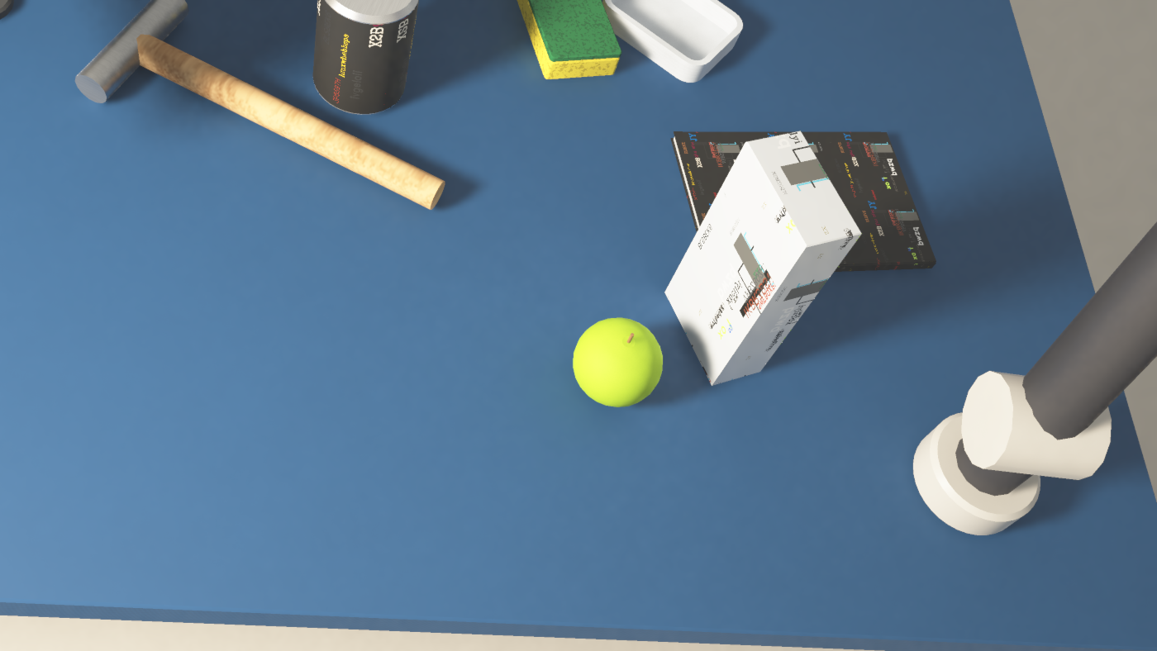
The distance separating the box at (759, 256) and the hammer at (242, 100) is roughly 16 in.
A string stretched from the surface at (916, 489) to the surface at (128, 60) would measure 27 in.
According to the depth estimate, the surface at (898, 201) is 41 in from the camera.
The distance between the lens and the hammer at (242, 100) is 37 in.
